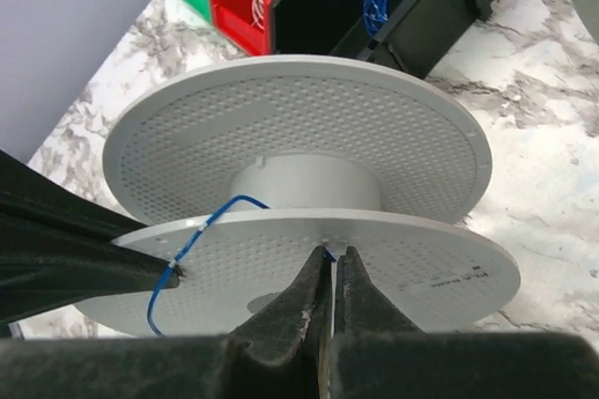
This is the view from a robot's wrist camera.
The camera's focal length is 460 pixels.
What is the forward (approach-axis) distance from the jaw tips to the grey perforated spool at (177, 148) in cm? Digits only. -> 5.5
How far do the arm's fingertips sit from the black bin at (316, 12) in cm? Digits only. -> 29.7
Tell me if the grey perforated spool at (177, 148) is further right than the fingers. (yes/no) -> no
